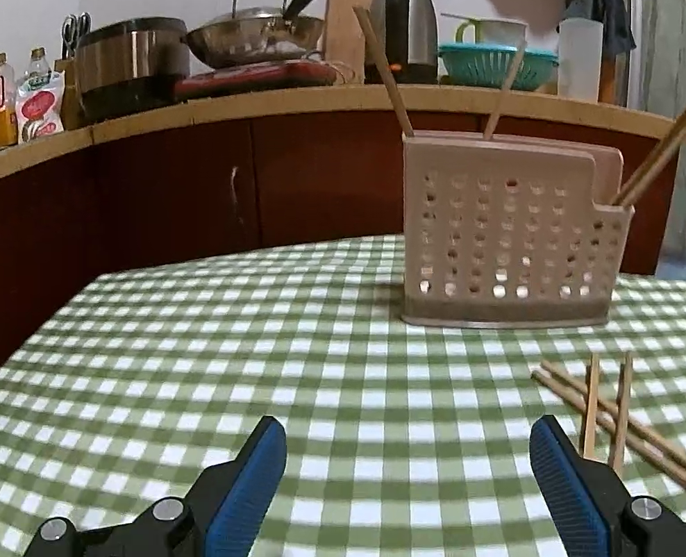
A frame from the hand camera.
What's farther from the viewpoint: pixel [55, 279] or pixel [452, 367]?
Pixel [55, 279]

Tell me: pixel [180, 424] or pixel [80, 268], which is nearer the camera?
Pixel [180, 424]

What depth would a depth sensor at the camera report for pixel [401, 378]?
Roughly 27.8 centimetres

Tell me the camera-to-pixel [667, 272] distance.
Roughly 140.0 centimetres

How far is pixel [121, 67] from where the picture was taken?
Roughly 76.9 centimetres

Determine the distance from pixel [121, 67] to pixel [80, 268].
Roughly 43.7 centimetres

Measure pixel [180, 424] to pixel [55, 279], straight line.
Roughly 59.9 centimetres

